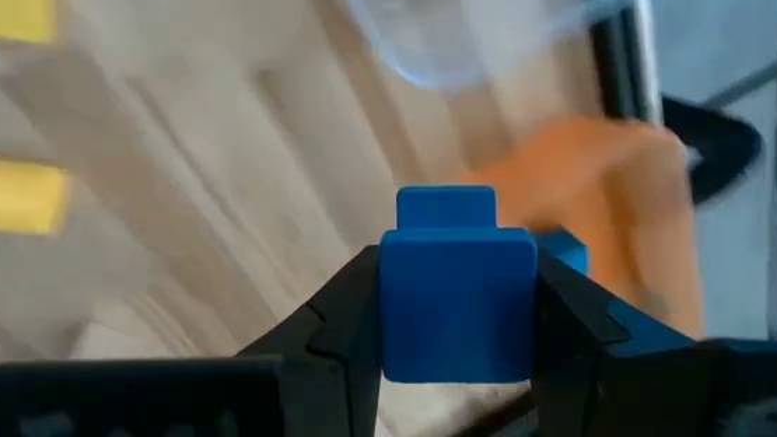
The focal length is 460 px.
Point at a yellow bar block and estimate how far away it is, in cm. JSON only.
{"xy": [6, 196], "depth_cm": 18.4}
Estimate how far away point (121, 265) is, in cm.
23.6
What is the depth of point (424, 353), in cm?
8.5
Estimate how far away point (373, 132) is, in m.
0.25
